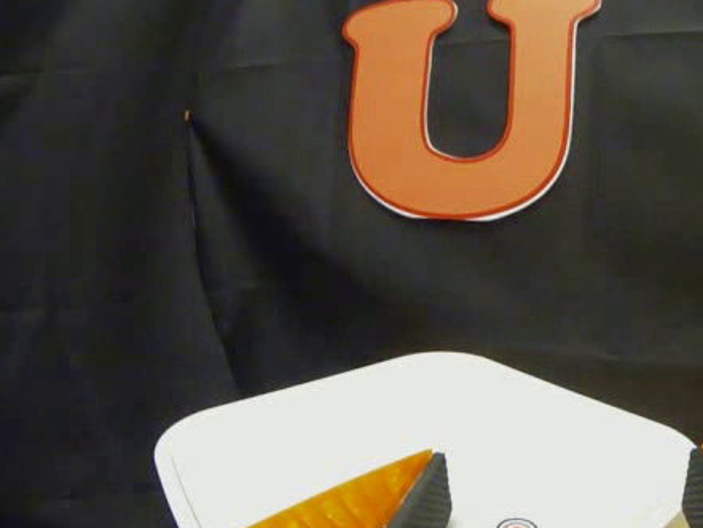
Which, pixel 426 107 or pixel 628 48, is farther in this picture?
pixel 426 107

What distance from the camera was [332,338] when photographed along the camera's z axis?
27.13 inches

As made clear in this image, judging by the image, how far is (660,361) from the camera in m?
0.437

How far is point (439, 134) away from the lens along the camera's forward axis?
0.531 m

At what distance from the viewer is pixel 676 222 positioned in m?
0.398

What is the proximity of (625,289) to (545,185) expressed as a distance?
144 millimetres

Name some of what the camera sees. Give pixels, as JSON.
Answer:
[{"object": "white desktop bin", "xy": [463, 458]}]

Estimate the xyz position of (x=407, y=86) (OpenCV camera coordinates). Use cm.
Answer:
(5.0, -22.2, 54.2)

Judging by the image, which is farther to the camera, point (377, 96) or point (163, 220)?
point (163, 220)

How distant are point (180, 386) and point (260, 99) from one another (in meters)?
0.452

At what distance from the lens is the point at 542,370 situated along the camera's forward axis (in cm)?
52.0

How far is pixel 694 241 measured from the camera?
392 mm

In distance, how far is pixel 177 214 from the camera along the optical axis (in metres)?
0.693

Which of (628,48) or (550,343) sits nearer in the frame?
(628,48)

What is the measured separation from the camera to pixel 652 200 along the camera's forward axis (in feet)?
1.340

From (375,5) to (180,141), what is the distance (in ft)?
1.085

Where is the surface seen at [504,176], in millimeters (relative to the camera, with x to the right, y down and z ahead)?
(152, -102, 493)

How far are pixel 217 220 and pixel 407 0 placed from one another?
40.4 centimetres
